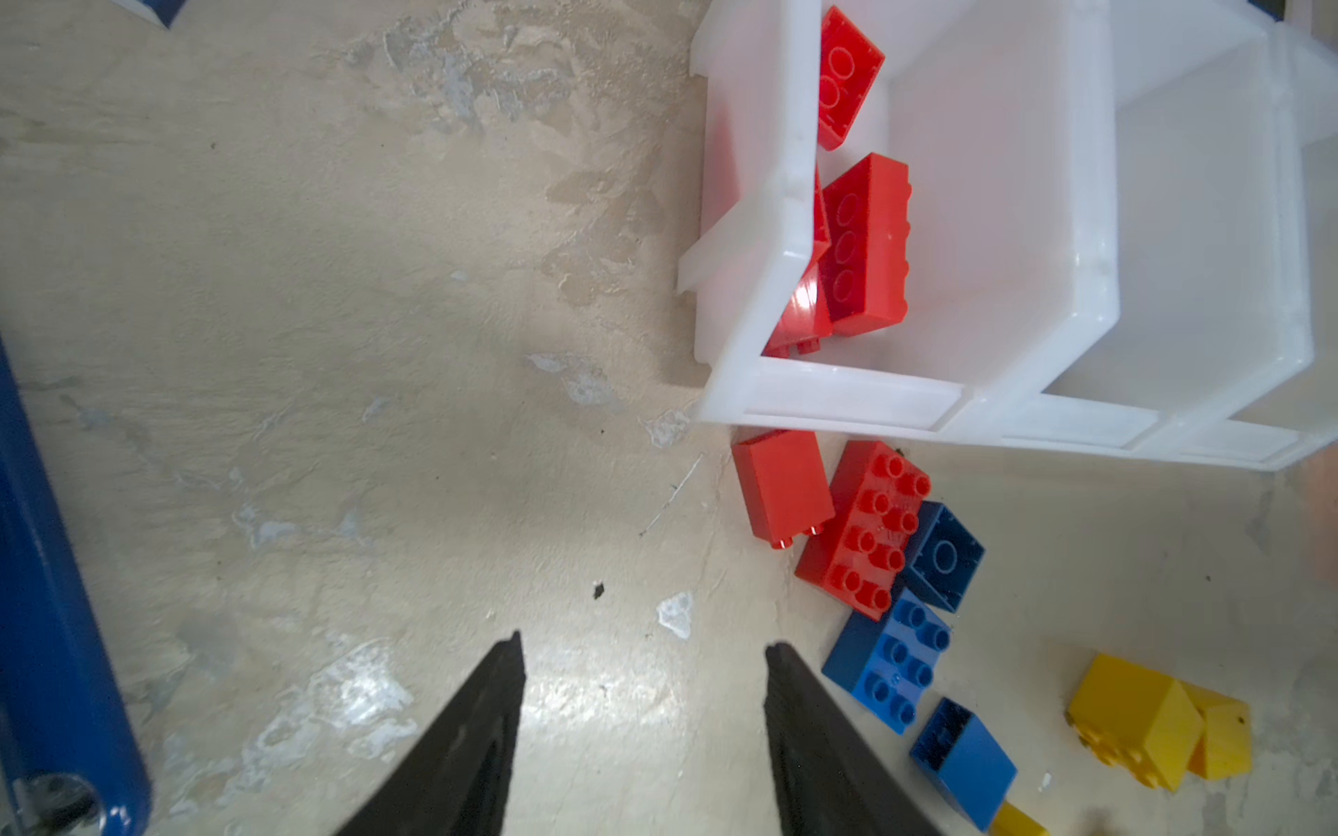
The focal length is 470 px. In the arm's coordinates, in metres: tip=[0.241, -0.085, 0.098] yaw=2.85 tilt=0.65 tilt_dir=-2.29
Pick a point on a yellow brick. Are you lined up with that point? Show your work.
Yellow brick: pixel (1131, 712)
Going straight down, the gripper lands at: (572, 578)
Gap right in the image ≈ 0.275 m
Gap up in the image ≈ -0.075 m
Image right, in the arm's axes = (cos(yaw), sin(yaw)) = (cos(2.85), sin(2.85)) = (-0.958, 0.287)
Image up, in the arm's axes = (-sin(yaw), cos(yaw)) = (-0.287, -0.958)
Move = gap right · image right + gap up · image up = 0.275 · (-0.958, 0.287) + (-0.075) · (-0.287, -0.958) = (-0.242, 0.151) m
Target = tip + move = (0.241, -0.085) + (-0.242, 0.151) = (-0.001, 0.066) m
Length of the move = √((-0.242)² + 0.151²) = 0.285 m
Lined up (within 0.02 m)? 0.285 ≥ 0.02, so no
